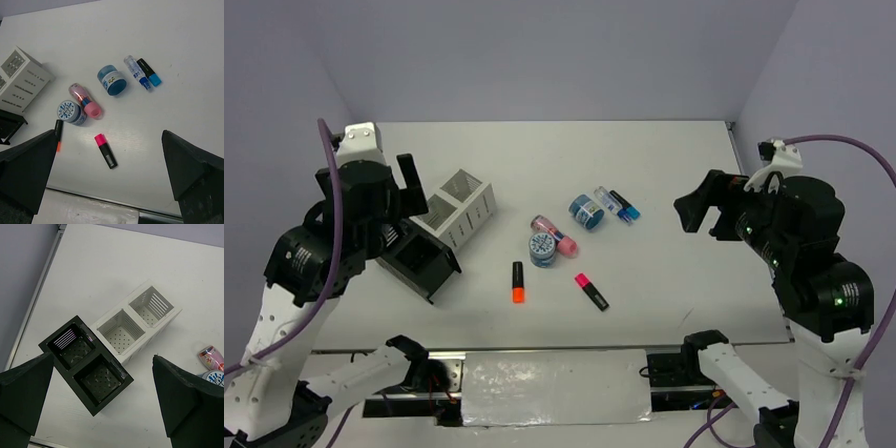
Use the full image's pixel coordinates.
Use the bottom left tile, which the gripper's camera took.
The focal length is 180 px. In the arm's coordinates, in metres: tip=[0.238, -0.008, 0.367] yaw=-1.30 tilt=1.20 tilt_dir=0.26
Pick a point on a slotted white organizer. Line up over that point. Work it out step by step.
Slotted white organizer: pixel (137, 322)
Spot straight below the gripper: (104, 385)
Offset right in the image ≈ 0.071 m
Offset up in the image ≈ 0.128 m
Image right, in the arm's axes = (cos(yaw), sin(yaw)) = (cos(-1.30), sin(-1.30)) = (0.267, -0.964)
Image up, in the arm's axes = (-sin(yaw), cos(yaw)) = (0.964, 0.267)
Move = offset right × image right + offset up × image up = 0.071 × (0.267, -0.964) + 0.128 × (0.964, 0.267) = (0.142, -0.034) m
Goal = tip + move = (0.238, -0.008) + (0.142, -0.034) = (0.380, -0.042) m
Distance to move = √(0.142² + (-0.034)²) = 0.146 m
Lined up before moving (within 0.02 m)? 0.146 ≥ 0.02, so no
